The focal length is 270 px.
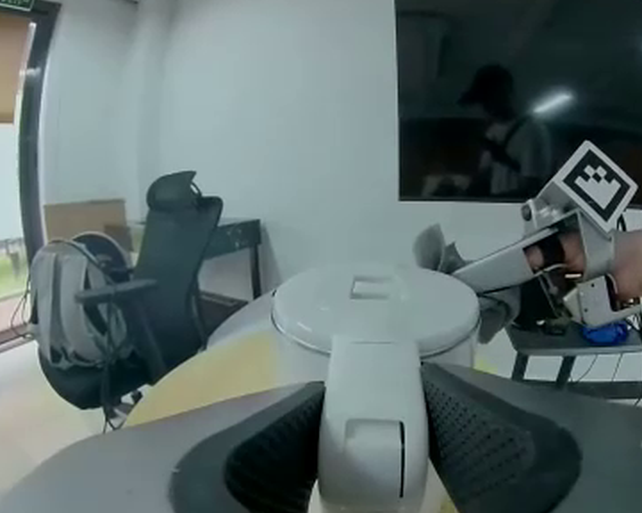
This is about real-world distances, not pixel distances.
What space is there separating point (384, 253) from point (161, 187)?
103.4 centimetres

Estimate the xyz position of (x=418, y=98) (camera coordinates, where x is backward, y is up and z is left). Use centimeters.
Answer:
(-63.3, 43.4, -25.9)

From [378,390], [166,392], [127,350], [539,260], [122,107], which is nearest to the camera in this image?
[378,390]

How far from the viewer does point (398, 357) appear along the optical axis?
0.103 m

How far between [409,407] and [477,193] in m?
0.707

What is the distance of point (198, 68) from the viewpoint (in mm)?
1491

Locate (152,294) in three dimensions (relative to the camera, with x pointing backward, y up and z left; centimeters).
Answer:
(-104.0, -16.3, 69.2)

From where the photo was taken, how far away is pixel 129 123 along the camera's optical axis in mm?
1639

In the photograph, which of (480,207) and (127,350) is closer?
(127,350)

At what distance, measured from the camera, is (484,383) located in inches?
3.14

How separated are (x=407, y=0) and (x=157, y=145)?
1885 millimetres

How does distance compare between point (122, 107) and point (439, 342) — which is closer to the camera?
point (439, 342)

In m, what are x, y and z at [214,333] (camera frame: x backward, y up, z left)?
(-1.056, -0.312, 0.428)

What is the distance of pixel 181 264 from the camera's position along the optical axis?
0.996 meters

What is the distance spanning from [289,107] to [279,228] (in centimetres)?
64.4

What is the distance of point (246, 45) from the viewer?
4.289 feet

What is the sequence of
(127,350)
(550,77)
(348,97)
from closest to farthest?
(550,77) → (127,350) → (348,97)

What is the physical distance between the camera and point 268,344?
0.534 meters

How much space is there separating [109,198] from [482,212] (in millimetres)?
2399

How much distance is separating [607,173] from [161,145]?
2275mm

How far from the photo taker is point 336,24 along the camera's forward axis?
41.93 inches

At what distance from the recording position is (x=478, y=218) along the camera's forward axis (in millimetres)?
1004

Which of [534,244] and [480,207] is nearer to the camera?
[534,244]
